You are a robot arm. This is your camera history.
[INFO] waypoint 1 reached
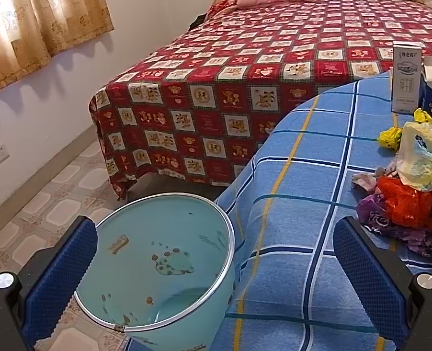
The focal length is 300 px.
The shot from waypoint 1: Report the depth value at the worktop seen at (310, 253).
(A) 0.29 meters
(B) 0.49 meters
(A) 0.29 meters
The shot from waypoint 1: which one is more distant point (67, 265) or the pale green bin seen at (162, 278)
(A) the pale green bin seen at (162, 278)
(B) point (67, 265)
(A) the pale green bin seen at (162, 278)
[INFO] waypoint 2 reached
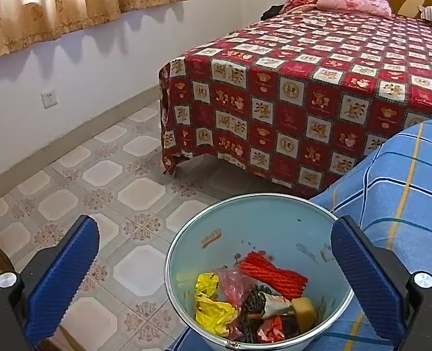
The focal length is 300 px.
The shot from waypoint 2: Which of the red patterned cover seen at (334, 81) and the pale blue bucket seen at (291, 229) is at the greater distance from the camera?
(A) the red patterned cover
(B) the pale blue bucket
(A) the red patterned cover
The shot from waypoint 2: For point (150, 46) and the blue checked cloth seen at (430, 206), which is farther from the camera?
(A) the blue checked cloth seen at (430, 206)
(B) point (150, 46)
(B) point (150, 46)
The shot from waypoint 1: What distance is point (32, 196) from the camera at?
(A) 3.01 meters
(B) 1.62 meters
(B) 1.62 meters
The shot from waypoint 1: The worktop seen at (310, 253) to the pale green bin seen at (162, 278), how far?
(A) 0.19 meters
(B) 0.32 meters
(B) 0.32 meters
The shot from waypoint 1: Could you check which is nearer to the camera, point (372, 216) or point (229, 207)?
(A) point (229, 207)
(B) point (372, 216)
(B) point (372, 216)
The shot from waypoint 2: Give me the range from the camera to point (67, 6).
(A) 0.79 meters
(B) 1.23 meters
(B) 1.23 meters
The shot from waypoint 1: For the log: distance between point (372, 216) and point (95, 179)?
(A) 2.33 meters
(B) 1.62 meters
(B) 1.62 meters
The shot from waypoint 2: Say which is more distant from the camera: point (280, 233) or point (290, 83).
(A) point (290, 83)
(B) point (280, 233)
(A) point (290, 83)
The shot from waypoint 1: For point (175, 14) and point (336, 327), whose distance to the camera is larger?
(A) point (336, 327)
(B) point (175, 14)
(B) point (175, 14)
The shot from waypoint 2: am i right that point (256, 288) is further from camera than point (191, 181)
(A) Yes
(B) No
(B) No
